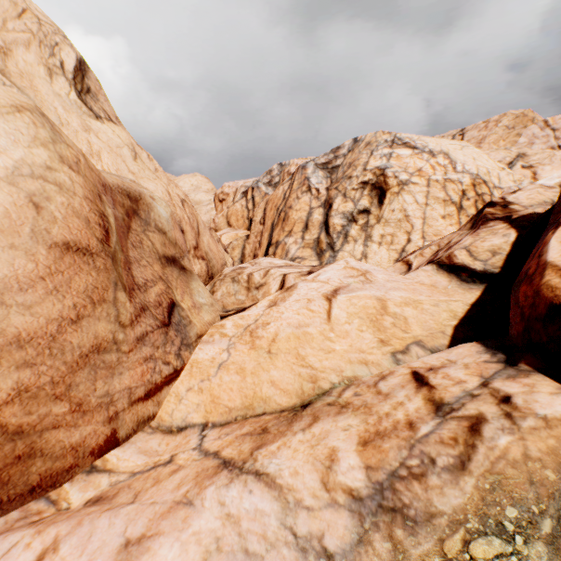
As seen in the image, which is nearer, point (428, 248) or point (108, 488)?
point (108, 488)

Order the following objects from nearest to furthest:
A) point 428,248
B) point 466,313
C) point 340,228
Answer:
point 466,313
point 428,248
point 340,228

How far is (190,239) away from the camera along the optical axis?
1266cm

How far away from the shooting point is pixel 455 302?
25.9ft

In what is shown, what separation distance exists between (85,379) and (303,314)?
5.04m

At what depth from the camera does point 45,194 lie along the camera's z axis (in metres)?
5.02

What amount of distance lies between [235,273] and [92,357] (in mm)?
7021

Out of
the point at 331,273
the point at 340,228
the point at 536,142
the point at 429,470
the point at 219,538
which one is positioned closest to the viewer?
the point at 429,470

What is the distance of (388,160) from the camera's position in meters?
20.1

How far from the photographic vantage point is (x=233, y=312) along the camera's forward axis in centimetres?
1015

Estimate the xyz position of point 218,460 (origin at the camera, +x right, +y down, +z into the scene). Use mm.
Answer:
(-1135, 3291, 5436)

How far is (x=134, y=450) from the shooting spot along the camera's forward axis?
6.46 metres

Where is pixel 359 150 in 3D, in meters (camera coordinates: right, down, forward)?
(6.10, -10.06, 22.92)

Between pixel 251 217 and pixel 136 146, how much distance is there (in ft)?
63.8

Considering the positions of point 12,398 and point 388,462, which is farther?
point 12,398

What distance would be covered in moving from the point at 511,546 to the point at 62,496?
23.5 feet

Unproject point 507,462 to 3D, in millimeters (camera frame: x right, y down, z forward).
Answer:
(2825, 2256, 3722)

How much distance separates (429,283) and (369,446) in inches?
232

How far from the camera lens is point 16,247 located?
457 centimetres

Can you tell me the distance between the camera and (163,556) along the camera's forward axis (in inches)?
162

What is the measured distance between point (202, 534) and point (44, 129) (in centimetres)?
740

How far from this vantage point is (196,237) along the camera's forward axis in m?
13.3

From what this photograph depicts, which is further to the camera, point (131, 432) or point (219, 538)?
point (131, 432)
